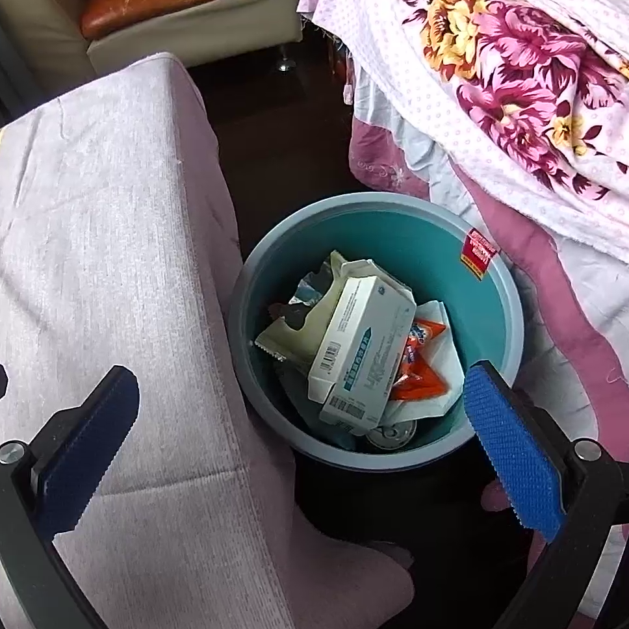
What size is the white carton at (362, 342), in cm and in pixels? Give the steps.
Actual span ~ 13.5 cm
Endpoints: (335, 424), (383, 279)
Apparent span = sqrt((383 - 335)**2 + (424 - 279)**2) = 153 px
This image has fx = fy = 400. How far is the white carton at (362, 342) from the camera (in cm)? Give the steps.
Depth = focal length * actual span / apparent span = 400 * 13.5 / 153 = 35.3 cm
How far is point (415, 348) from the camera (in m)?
0.361
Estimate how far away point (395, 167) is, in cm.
64.7
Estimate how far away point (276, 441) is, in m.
0.277
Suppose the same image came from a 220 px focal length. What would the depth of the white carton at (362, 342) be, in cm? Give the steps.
Depth = focal length * actual span / apparent span = 220 * 13.5 / 153 = 19.4 cm
